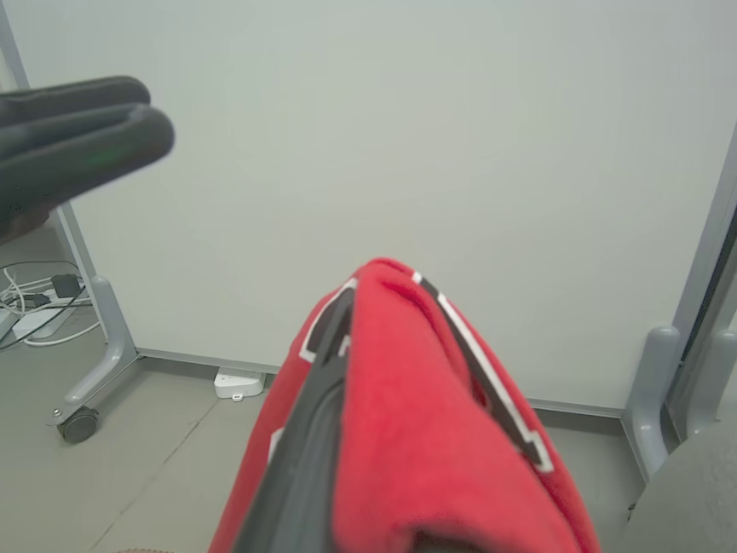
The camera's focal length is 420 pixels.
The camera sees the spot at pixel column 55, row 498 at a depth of 65.2 centimetres.
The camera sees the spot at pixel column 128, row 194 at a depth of 69.3 centimetres.
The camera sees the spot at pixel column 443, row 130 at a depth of 52.2 centimetres.
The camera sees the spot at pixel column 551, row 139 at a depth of 49.5 centimetres.
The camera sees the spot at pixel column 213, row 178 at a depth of 63.7 centimetres.
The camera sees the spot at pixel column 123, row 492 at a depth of 65.9 centimetres.
